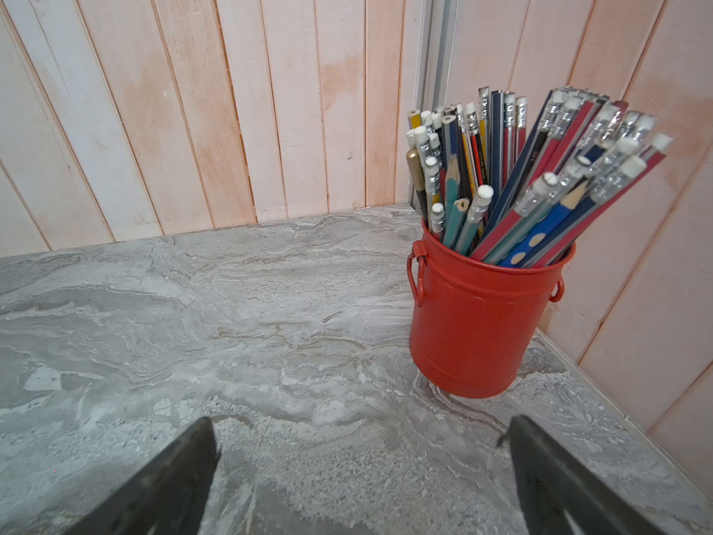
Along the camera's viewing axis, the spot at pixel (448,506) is 7 inches out.
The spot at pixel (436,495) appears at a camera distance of 7 inches.
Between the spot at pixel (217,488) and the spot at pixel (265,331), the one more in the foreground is the spot at pixel (217,488).
